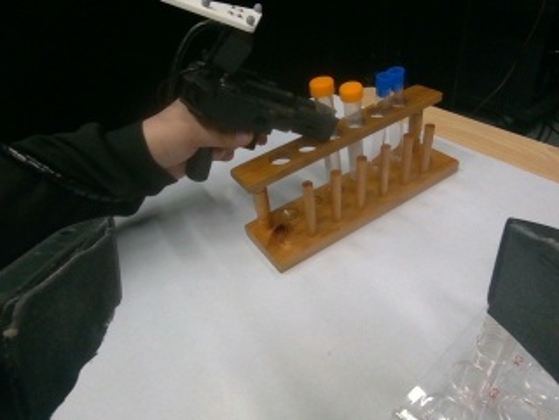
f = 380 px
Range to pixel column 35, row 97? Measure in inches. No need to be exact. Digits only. 33
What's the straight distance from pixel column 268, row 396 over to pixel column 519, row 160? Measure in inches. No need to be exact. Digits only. 16
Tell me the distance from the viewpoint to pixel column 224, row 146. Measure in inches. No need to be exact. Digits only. 14
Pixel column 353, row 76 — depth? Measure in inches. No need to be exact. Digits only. 61
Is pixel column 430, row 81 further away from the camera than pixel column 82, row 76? Yes.
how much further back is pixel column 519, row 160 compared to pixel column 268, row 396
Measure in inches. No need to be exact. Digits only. 8
